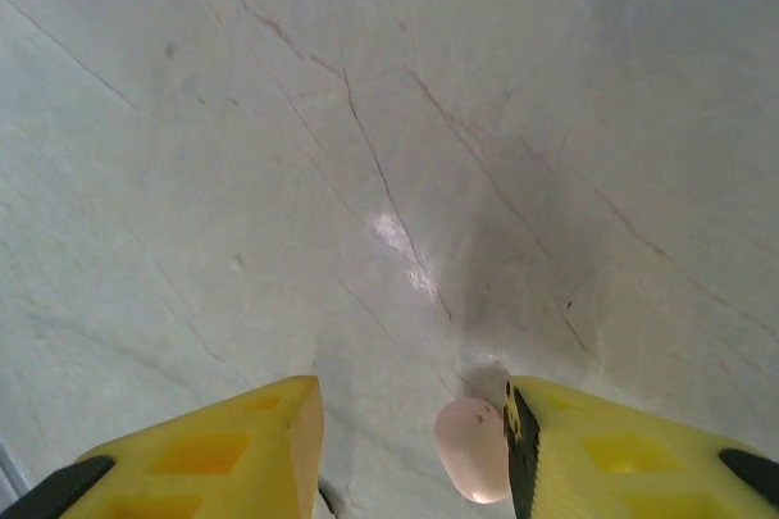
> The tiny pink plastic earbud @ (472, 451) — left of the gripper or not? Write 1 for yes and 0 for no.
0
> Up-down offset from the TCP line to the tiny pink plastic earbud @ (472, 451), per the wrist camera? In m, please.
0.016 down
